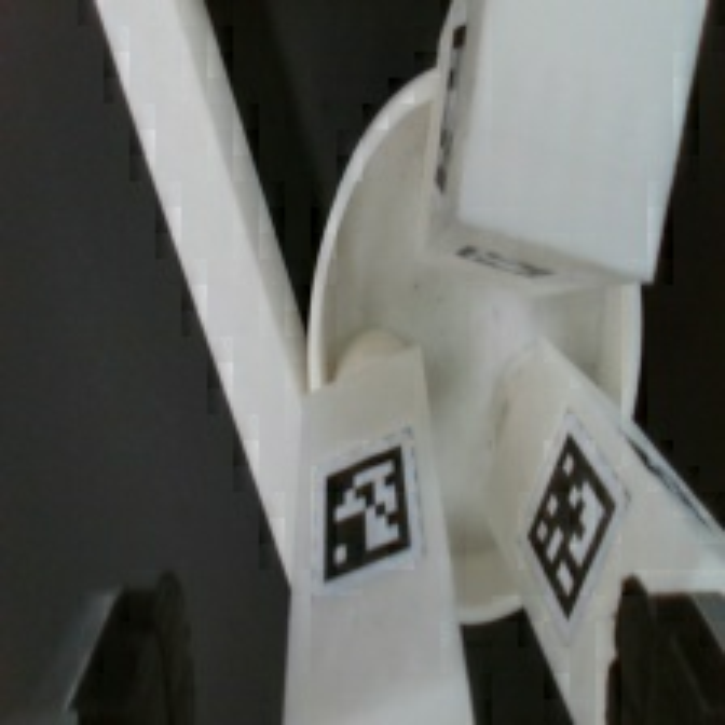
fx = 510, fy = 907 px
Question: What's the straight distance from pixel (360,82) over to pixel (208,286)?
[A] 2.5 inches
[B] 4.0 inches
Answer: [A]

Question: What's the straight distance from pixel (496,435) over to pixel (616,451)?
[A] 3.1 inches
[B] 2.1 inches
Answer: [B]

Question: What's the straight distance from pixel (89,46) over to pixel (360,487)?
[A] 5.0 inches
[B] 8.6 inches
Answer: [A]

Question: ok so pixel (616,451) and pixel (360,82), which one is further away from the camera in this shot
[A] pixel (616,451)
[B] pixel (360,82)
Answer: [B]

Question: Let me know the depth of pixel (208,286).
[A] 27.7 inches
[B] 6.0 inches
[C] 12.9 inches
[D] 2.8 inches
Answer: [B]

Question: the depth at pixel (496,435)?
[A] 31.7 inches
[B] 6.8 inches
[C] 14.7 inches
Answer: [B]

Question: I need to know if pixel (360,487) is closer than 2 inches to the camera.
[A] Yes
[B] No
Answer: [B]

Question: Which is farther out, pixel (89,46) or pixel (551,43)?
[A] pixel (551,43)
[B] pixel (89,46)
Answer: [B]

